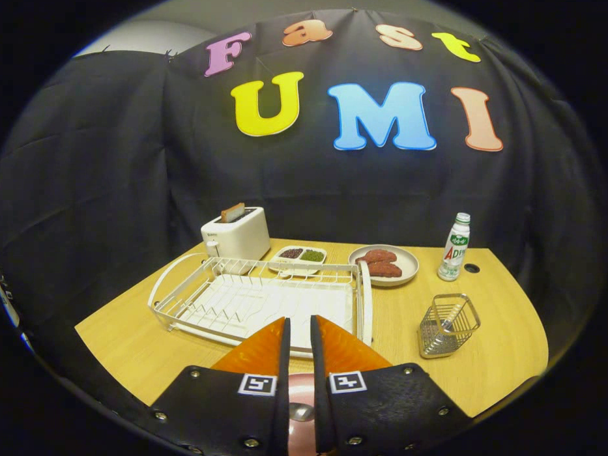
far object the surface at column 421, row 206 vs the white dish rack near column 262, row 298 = The surface at column 421, row 206.
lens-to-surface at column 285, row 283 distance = 0.508 meters.
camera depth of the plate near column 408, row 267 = 0.537 meters.
